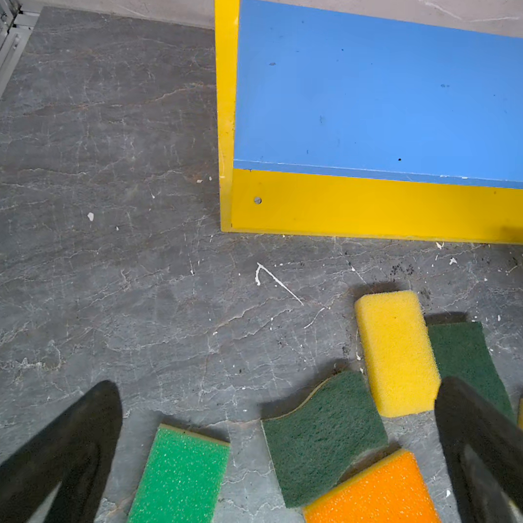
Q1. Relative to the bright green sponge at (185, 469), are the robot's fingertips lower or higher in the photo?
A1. Higher.

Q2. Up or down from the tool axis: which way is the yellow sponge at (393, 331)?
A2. Down.

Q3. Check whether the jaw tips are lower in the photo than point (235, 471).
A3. No.

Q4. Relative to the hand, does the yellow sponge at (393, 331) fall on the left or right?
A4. Right.

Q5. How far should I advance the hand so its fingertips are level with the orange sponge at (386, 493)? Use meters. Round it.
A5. 0.10 meters.

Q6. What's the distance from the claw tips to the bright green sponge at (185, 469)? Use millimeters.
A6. 259 millimeters.

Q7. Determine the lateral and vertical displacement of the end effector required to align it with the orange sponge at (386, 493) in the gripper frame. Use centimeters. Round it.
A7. 10 centimeters right, 26 centimeters down.

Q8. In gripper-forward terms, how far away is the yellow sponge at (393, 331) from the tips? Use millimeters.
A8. 201 millimeters.

